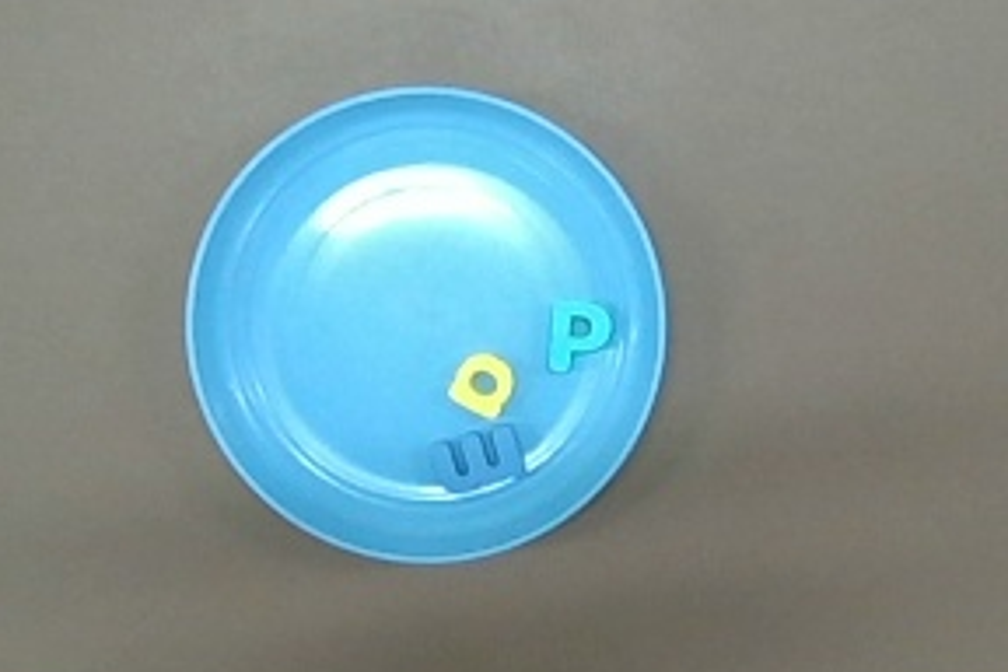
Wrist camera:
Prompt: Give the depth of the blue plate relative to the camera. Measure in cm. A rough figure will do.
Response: 57 cm

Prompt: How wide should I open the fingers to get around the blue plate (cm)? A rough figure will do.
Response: 20 cm

